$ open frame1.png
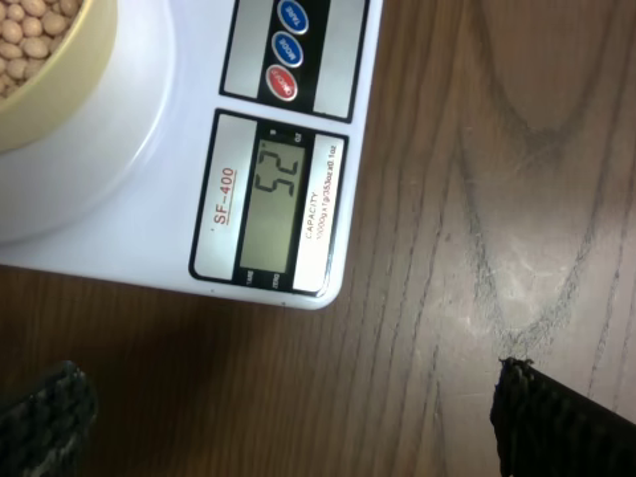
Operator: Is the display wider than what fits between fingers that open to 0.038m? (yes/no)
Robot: no
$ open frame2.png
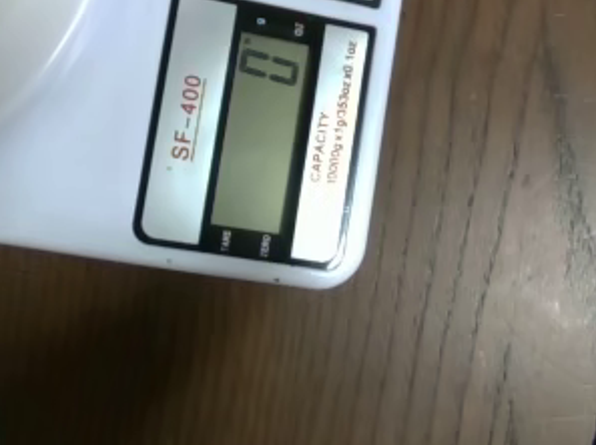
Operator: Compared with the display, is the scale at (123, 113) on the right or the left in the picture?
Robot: left
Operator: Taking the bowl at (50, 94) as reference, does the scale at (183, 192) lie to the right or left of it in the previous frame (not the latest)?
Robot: right
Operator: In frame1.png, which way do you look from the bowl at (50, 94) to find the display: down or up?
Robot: down
